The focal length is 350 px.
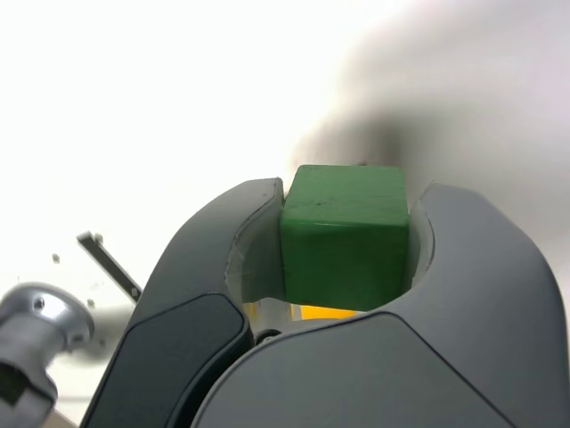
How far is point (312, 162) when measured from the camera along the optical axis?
28.2 cm

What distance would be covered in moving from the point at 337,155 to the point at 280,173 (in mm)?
48

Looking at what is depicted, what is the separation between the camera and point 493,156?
0.264 metres

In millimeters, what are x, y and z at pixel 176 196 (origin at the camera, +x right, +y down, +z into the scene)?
(-94, -16, 311)

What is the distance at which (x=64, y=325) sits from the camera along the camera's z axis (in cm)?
39.2

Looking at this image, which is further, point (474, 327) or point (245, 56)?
point (245, 56)

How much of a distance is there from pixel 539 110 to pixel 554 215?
0.311 feet

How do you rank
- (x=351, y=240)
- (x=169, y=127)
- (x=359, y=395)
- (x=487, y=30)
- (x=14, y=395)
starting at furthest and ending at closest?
(x=14, y=395) > (x=169, y=127) > (x=487, y=30) > (x=351, y=240) > (x=359, y=395)

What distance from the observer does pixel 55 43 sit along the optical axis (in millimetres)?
253

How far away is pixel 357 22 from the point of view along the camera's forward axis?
0.227 m

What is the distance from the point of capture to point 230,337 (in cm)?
6.6

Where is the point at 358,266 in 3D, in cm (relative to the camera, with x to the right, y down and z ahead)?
(2.4, 1.6, 10.8)

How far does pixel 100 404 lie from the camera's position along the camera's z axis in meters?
0.058

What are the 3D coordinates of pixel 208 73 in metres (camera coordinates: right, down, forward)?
(-0.054, -0.103, 0.253)

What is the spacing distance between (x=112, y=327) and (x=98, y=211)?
16.7cm

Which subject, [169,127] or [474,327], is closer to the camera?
[474,327]

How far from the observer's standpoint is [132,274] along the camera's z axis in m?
0.367

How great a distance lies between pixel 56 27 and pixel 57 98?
5.3 cm

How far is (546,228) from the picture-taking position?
29.1 centimetres

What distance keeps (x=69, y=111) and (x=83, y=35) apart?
2.44 inches

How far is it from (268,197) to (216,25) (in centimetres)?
18.6

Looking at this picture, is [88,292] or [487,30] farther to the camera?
[88,292]

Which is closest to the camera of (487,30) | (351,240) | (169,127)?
(351,240)
